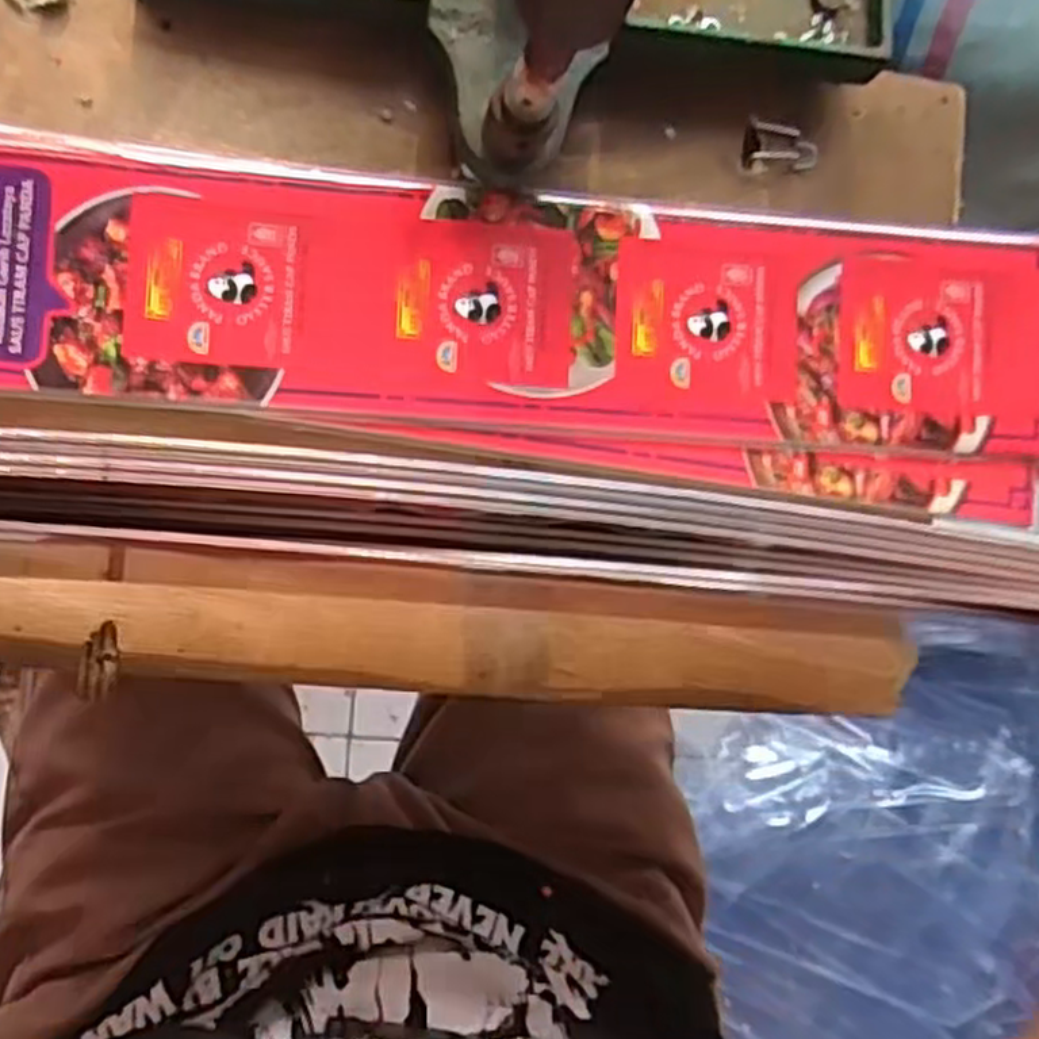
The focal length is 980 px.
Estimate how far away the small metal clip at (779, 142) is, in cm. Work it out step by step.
Edge pixels: (741, 147), (818, 147)
True span ≈ 3.6 cm
Apparent span = 818 − 741 = 77 px
Depth = focal length × true span ÷ apparent span = 980 × 3.6 ÷ 77 = 45.8 cm
